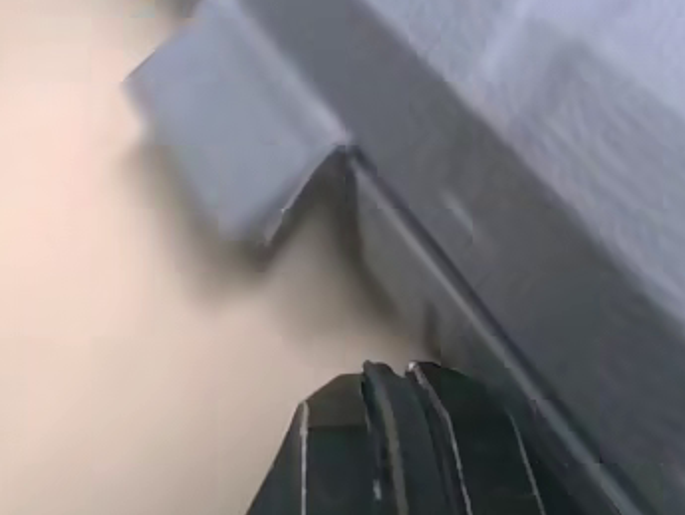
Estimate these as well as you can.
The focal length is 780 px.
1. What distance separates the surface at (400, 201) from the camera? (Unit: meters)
Estimated at 0.090 m.
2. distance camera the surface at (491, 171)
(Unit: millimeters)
Looks like 77 mm.
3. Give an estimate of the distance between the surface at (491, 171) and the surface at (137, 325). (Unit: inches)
It's about 2.2 in.
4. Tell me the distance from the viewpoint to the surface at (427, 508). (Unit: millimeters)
Close to 62 mm.
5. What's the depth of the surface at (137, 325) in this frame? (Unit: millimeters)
I'd say 108 mm.
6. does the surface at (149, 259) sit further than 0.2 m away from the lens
Nope
